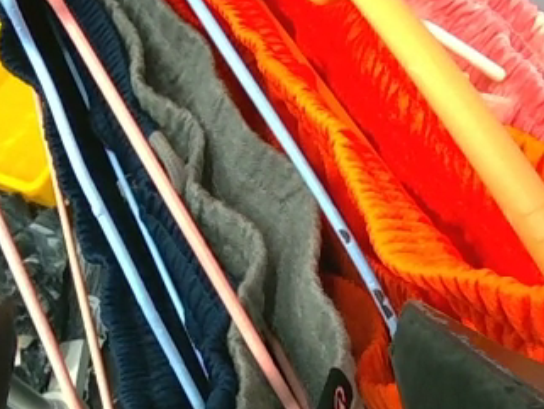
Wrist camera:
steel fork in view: no
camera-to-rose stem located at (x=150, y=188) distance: not in view
nearer of the surface at (x=172, y=204) and the grey fabric garment located at (x=233, y=240): the surface at (x=172, y=204)
